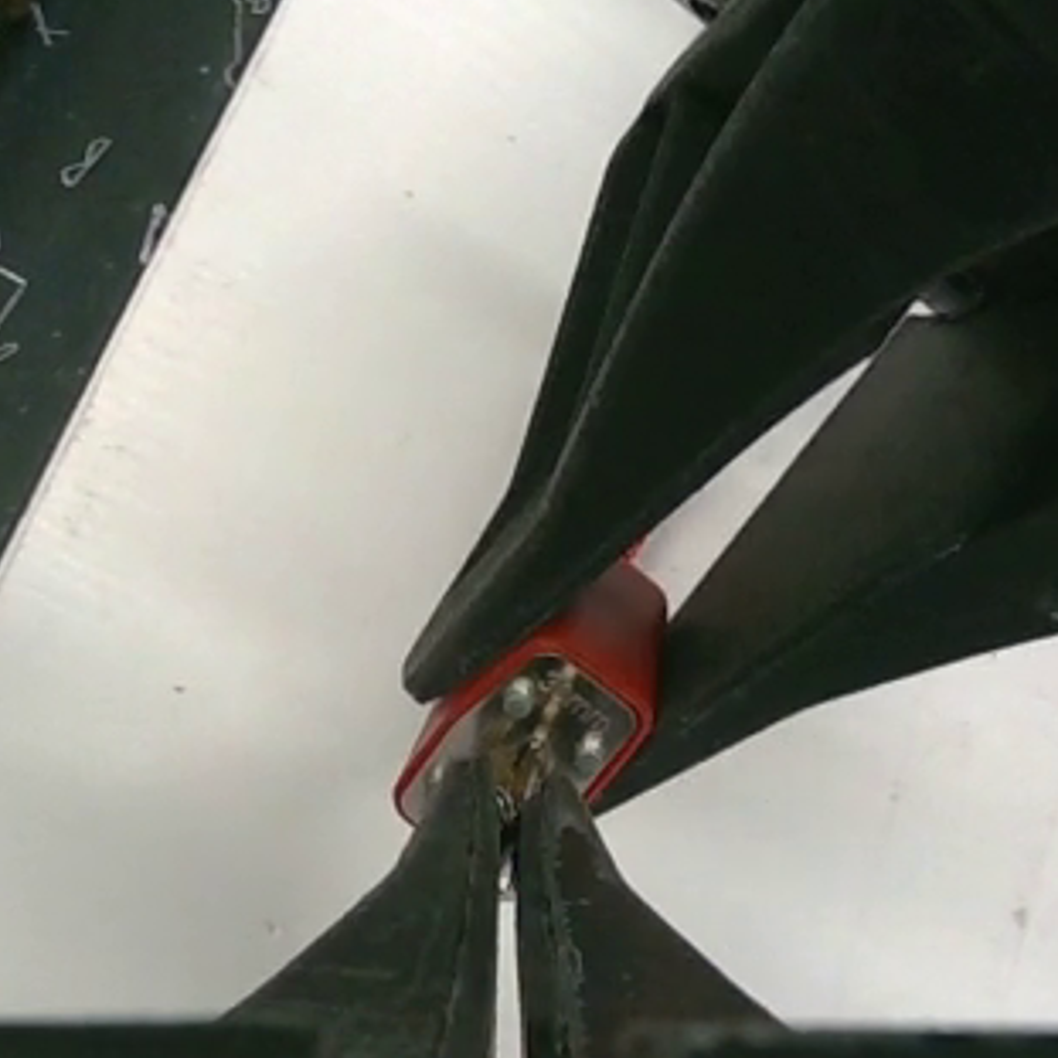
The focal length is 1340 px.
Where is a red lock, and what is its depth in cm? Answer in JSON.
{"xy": [569, 702], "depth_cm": 15.2}
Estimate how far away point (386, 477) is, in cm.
25.4
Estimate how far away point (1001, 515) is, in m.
0.11
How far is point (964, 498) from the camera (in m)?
0.12
